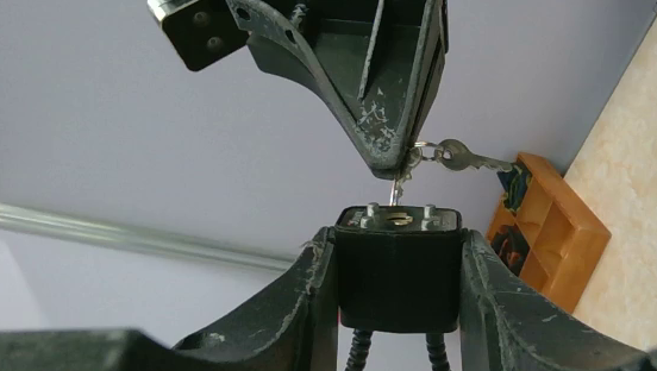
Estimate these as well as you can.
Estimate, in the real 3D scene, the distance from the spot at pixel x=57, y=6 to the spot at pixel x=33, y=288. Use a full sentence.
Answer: The actual distance between the spot at pixel x=57, y=6 and the spot at pixel x=33, y=288 is close to 449 millimetres.
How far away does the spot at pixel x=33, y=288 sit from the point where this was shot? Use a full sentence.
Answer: The estimated depth of the spot at pixel x=33, y=288 from the camera is 906 millimetres.
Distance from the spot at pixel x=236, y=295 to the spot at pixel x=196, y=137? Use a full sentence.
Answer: The distance separating the spot at pixel x=196, y=137 and the spot at pixel x=236, y=295 is roughly 290 millimetres.
